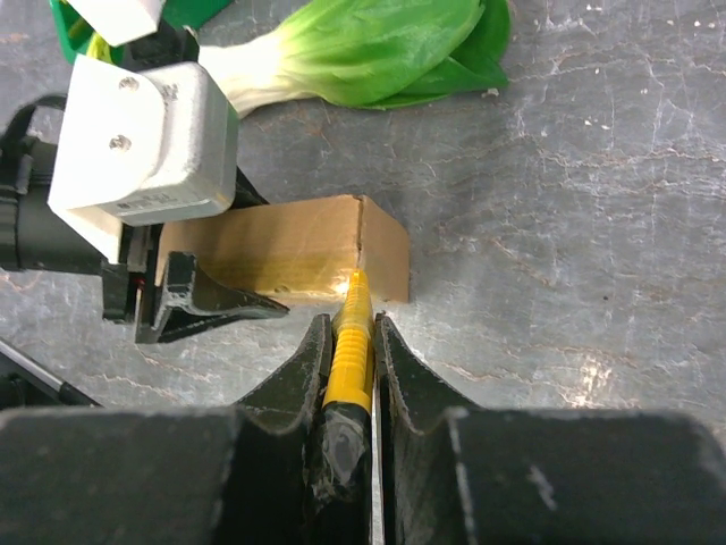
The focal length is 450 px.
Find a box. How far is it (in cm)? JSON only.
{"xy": [293, 252], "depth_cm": 24.0}
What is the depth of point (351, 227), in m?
0.229
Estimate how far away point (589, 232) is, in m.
0.271
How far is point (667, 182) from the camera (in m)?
0.257
